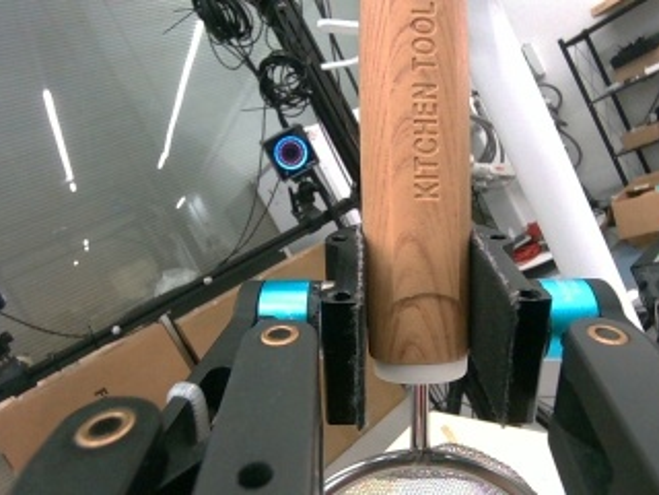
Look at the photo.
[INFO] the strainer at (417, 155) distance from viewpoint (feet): 0.3
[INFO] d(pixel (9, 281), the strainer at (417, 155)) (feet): 10.0
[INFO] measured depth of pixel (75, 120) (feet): 9.1
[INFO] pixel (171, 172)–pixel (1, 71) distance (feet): 3.4
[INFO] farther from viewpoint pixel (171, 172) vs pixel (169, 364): pixel (171, 172)
